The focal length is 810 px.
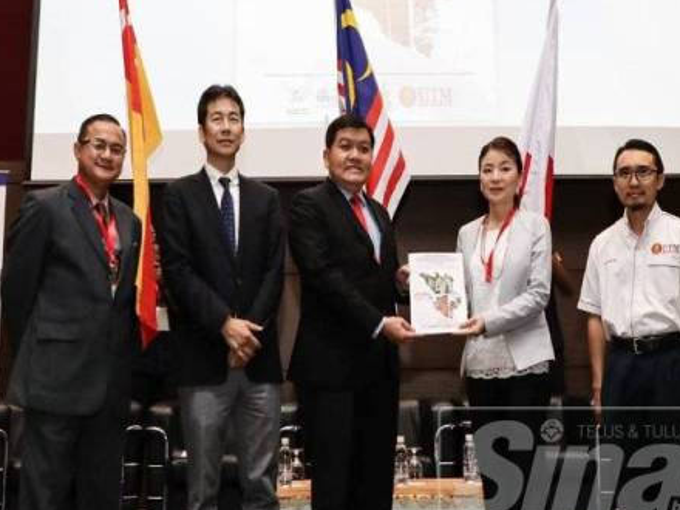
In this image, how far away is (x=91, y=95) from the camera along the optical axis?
15.4 ft

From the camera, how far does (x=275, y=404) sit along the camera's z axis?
101 inches

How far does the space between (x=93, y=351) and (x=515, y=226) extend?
1.44 meters

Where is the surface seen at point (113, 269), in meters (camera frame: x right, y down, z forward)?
(-0.72, 0.05, 2.59)

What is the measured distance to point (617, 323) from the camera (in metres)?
2.79

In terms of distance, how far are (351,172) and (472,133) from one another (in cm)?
214

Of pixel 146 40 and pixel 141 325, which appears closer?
pixel 141 325

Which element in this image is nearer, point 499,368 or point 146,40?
point 499,368

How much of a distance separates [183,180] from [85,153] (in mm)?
325

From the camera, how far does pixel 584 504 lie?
391 centimetres

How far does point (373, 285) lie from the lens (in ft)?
8.64

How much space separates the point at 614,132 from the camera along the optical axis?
465 centimetres

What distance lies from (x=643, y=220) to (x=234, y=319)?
4.92ft

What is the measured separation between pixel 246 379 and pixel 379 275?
0.55 meters

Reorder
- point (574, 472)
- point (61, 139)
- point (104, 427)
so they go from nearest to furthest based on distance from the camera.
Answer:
point (104, 427) < point (574, 472) < point (61, 139)

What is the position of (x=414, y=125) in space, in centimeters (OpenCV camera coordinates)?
(43, -75, 467)

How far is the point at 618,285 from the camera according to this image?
284cm

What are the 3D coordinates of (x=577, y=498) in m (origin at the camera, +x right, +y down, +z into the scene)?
(1.15, 1.18, 3.88)

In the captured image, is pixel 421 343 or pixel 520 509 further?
pixel 421 343

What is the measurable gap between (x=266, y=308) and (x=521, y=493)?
994 millimetres

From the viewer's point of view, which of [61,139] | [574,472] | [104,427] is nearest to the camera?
[104,427]

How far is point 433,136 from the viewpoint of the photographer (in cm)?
467

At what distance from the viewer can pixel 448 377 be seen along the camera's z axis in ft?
16.6
